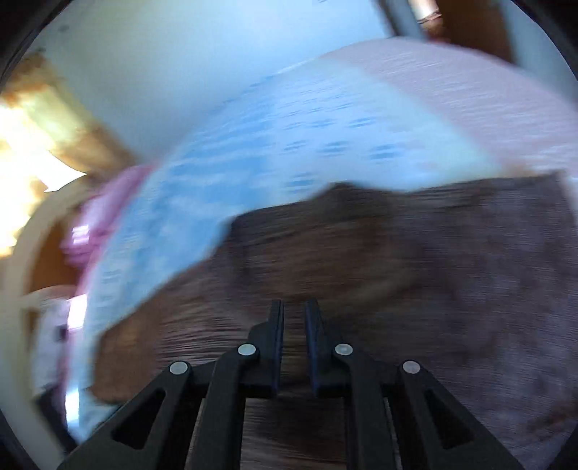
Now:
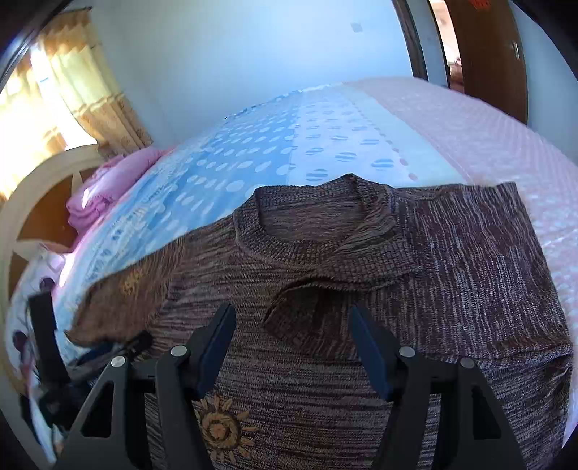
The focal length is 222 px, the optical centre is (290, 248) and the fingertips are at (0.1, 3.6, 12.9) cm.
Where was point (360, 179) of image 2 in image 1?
[355, 190]
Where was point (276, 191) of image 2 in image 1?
[254, 220]
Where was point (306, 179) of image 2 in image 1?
[290, 192]
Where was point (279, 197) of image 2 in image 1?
[259, 229]
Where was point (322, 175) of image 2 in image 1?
[307, 182]
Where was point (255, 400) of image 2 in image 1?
out of view
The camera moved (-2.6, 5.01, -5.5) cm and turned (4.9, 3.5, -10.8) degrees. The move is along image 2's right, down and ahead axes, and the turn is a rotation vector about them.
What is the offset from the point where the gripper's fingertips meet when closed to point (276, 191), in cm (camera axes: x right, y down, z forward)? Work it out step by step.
Same point in image 1: (254, 220)
Lens distortion: small
With the camera's turn undone = (254, 220) rotated by (-4.9, -3.5, 10.8) degrees = (245, 231)
Shift in y = 231 - 191 = 40 px
Pixels from centre = 231 - 248 = -17 px
Depth = (focal length * move down - pixels from centre * move ahead) / shift = (222 * 5.01 - (-17) * (-5.5)) / 40 = (1112.22 - 93.5) / 40 = 1018.72 / 40 = 25.5 cm
Right of the camera ≈ -1.7 cm
Down from the camera ≈ -6.7 cm
From the fingertips = (right, down, depth) - fingertips = (-1.7, -6.7, 25.5) - (0.1, 3.6, 12.9) = (-1.8, -10.3, 12.6) cm
Would the fingertips close on that exact spot? no
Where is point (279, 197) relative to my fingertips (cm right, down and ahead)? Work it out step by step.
Same point in image 1: (259, 229)
Lens distortion: small
With the camera's turn undone = (259, 229) rotated by (-4.9, -3.5, 10.8) degrees = (248, 241)
Shift in y = 241 - 197 = 44 px
Pixels from centre = 241 - 248 = -7 px
Depth = (focal length * move down - pixels from centre * move ahead) / shift = (222 * 5.01 - (-7) * (-5.5)) / 44 = (1112.22 - 38.5) / 44 = 1073.72 / 44 = 24.4 cm
Right of the camera ≈ -1.3 cm
Down from the camera ≈ -5.7 cm
From the fingertips = (right, down, depth) - fingertips = (-1.3, -5.7, 24.4) - (0.1, 3.6, 12.9) = (-1.4, -9.3, 11.5) cm
Would the fingertips close on that exact spot? no
